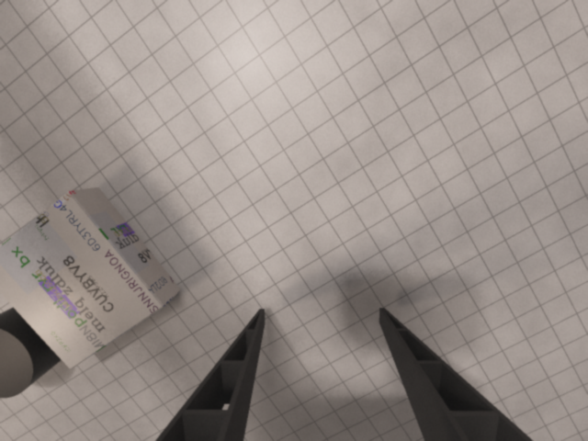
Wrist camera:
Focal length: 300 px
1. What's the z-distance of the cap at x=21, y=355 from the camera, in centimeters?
16.9
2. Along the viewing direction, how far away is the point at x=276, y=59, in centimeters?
16.0
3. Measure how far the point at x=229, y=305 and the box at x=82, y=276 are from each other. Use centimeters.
8.3
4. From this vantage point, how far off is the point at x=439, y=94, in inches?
6.3
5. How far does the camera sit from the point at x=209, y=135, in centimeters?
16.9
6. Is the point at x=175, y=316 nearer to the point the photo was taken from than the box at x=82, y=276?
Nope.
